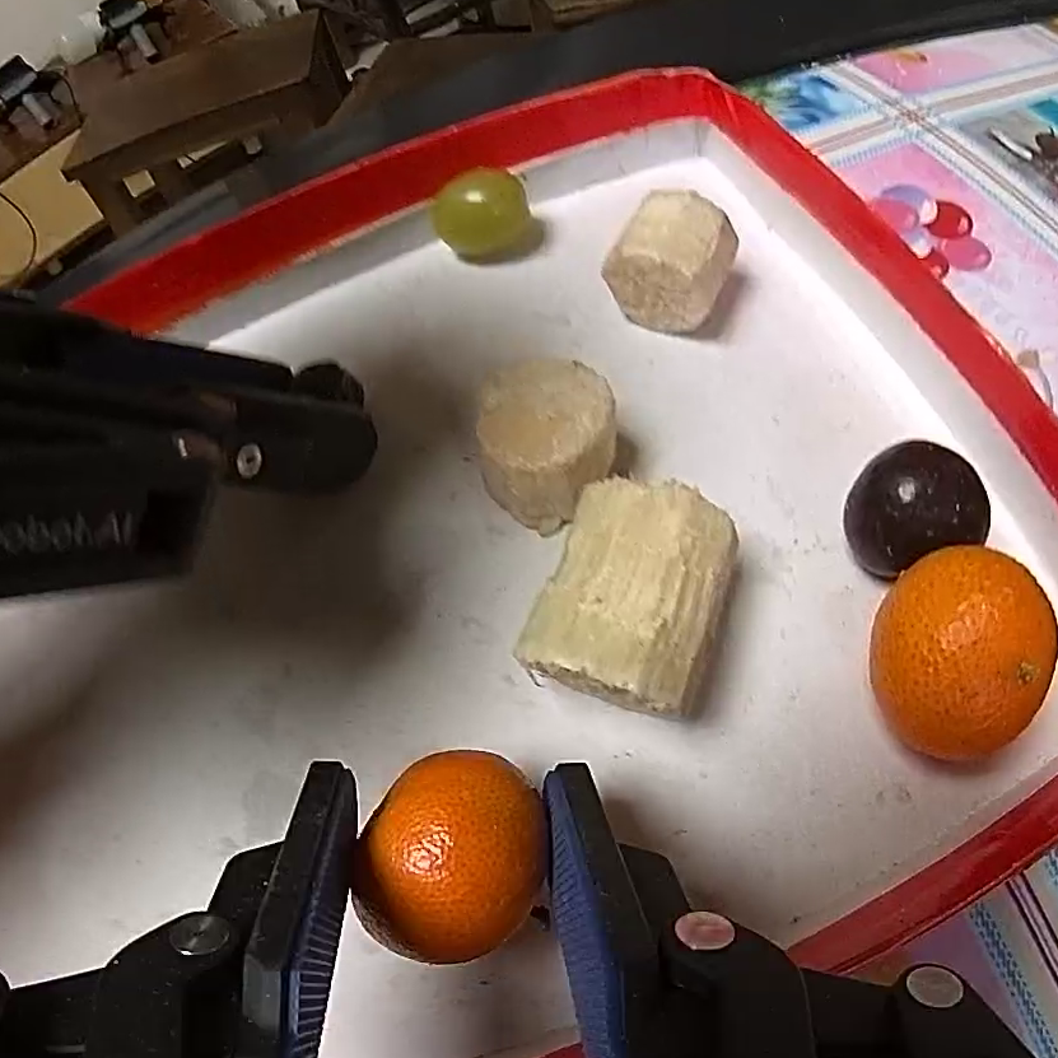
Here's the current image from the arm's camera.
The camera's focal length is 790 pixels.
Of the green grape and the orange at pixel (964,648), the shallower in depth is the orange.
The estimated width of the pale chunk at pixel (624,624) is 0.03 m.
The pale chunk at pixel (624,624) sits 0.12 m from the camera.
